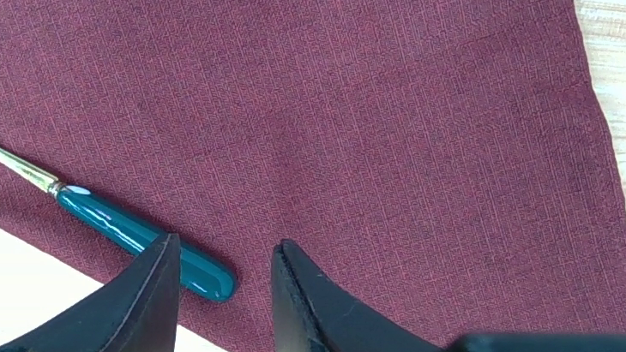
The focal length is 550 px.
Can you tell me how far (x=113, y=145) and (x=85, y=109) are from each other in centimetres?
1.9

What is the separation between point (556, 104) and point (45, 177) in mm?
206

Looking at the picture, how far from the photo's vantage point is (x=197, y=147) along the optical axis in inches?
8.77

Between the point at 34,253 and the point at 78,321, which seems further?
the point at 34,253

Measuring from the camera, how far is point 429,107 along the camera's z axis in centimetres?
22.7

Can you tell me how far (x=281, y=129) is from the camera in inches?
8.83

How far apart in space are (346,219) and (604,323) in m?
0.114

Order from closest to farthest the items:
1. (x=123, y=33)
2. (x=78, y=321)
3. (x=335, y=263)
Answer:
(x=78, y=321) → (x=123, y=33) → (x=335, y=263)

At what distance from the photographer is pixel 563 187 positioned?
0.237 metres

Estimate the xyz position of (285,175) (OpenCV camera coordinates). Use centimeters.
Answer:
(-1.2, 0.0, 22.7)

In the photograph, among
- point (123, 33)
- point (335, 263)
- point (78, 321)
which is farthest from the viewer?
point (335, 263)

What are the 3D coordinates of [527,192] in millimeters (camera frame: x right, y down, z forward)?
(84, 7, 237)

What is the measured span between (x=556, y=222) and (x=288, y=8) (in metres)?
0.137

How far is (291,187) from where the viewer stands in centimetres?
22.8

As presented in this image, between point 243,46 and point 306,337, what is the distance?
0.519 ft

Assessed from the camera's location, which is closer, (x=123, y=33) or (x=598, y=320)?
(x=123, y=33)

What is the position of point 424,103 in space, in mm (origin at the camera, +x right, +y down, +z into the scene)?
(42, -28, 227)

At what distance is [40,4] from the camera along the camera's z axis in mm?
209

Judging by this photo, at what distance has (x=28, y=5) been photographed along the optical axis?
8.23 inches

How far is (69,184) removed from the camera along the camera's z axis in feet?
0.724

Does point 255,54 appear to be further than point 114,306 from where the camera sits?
Yes

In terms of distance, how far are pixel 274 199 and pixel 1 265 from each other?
126mm

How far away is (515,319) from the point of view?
0.245 meters
